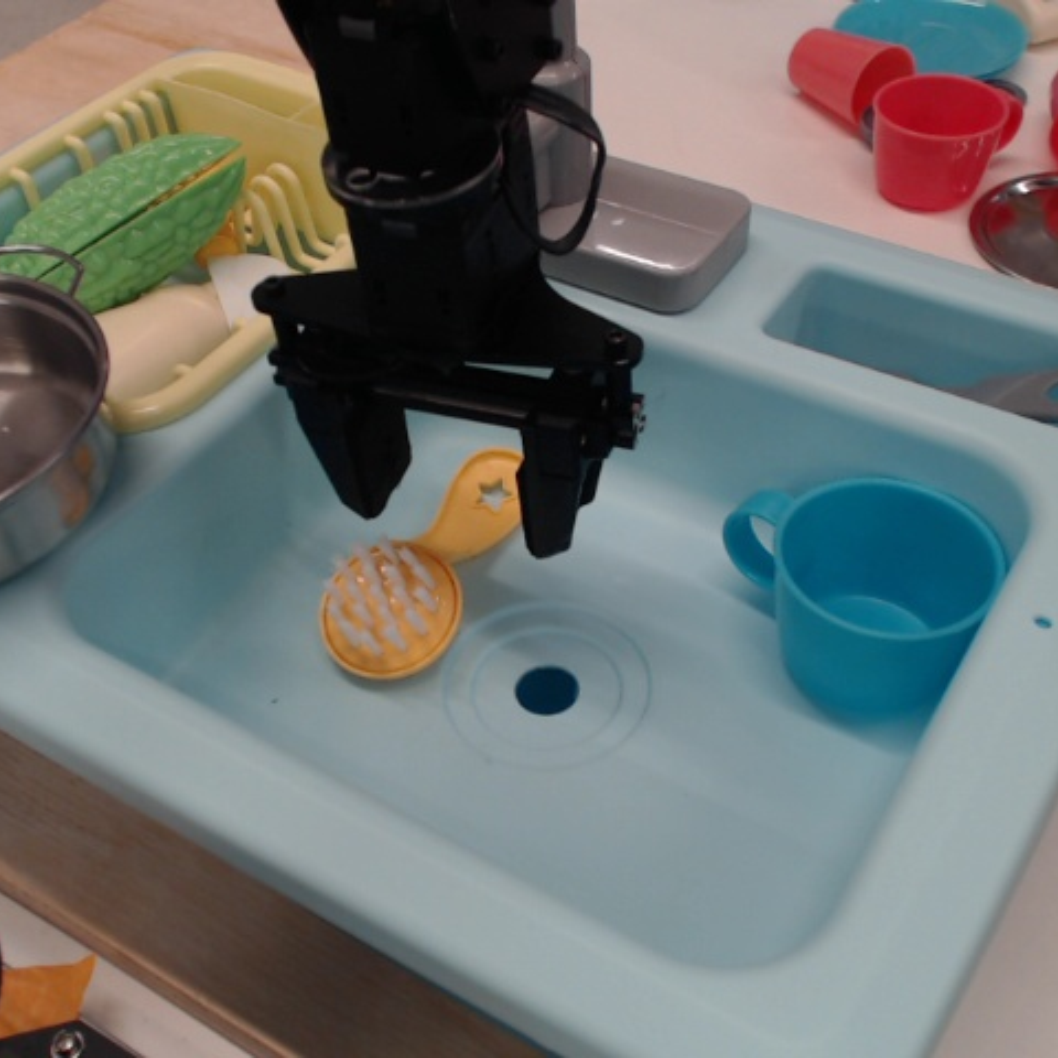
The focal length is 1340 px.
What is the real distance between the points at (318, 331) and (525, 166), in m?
0.068
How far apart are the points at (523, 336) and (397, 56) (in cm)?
7.6
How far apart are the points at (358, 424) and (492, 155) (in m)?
0.092
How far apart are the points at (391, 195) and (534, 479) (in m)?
0.083
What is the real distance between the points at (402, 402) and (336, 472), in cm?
3.1
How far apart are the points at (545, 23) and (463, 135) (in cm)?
3.0
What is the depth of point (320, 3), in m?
0.269
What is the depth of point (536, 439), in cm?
32.2
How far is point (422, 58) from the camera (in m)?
0.261
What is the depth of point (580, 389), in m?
0.319
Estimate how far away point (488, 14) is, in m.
0.262
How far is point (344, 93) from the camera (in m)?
0.274
